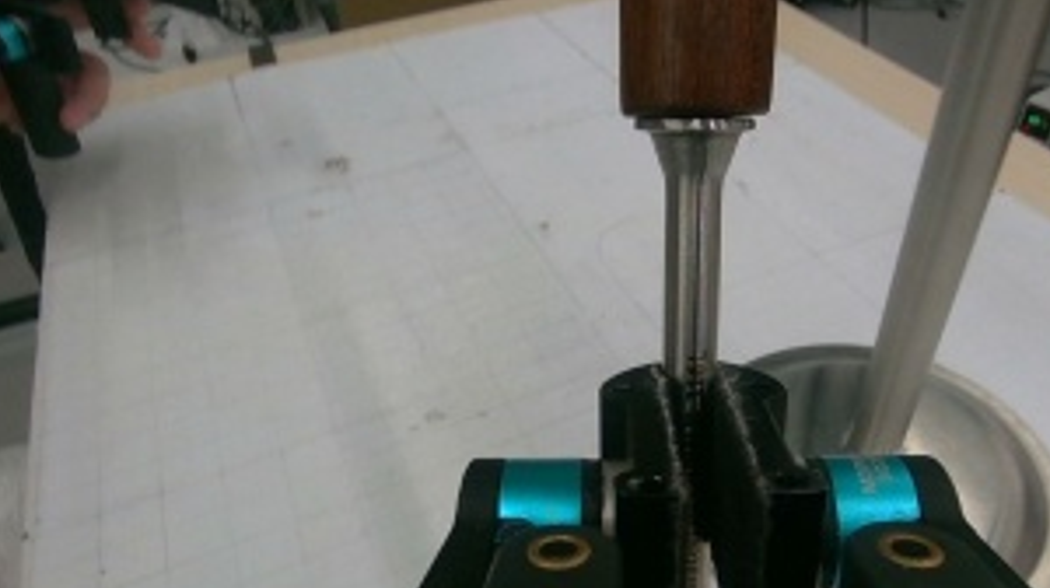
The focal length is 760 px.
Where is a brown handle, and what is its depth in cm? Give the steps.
Location: (694, 26)
Edges: (621, 50), (771, 50)
Span in pixels = 771 − 621 = 150 px
True span ≈ 1.8 cm
Depth = focal length × true span ÷ span in pixels = 760 × 1.8 ÷ 150 = 9.1 cm
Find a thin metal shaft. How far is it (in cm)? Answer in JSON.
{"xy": [946, 246], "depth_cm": 20.9}
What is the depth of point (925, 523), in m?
0.079
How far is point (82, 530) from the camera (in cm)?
29.4
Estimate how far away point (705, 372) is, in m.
0.108
